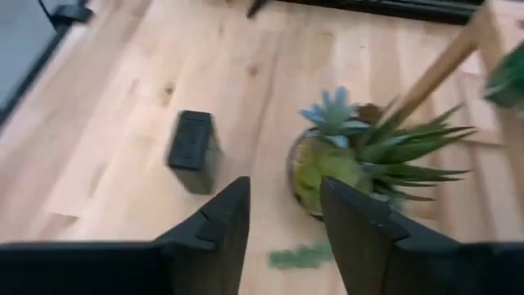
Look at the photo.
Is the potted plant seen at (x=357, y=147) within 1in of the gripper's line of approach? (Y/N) N
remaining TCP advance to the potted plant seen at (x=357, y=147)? Looking down the gripper's axis, the fingertips are behind the potted plant seen at (x=357, y=147) by 0.116m.
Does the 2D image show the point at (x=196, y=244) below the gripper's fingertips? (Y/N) Y.
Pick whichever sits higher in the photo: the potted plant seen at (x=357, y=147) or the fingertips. In the photo, the potted plant seen at (x=357, y=147) appears higher than the fingertips.
